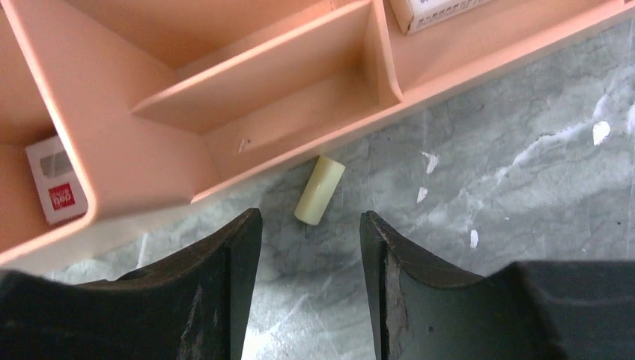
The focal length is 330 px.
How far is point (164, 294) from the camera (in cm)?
6.6
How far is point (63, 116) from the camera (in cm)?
7.0
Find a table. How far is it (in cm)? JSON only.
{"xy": [524, 172], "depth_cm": 15.0}
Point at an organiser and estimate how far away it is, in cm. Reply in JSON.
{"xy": [150, 172], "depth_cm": 9.2}
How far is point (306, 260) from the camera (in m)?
0.15
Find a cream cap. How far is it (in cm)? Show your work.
Location: (320, 189)
Edge pixels: (305, 223), (332, 160)
Apparent size = √((332 − 305)² + (223 − 160)²) = 69 px
Actual size ≈ 3.2 cm
Depth = focal length × actual size / apparent size = 330 × 3.2 / 69 = 15.3 cm
